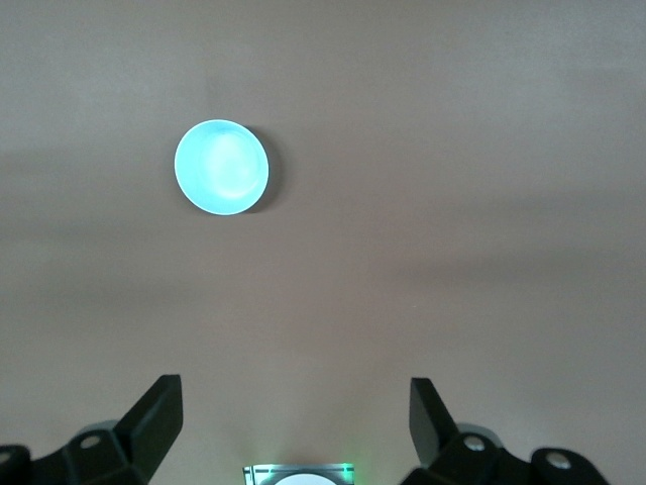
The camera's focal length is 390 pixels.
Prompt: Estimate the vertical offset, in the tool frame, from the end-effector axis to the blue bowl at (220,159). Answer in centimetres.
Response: Move the gripper 13.2cm up.

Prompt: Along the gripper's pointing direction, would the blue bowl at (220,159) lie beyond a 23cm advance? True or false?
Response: True

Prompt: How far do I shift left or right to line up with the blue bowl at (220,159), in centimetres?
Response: 12.9cm to the left, more or less.

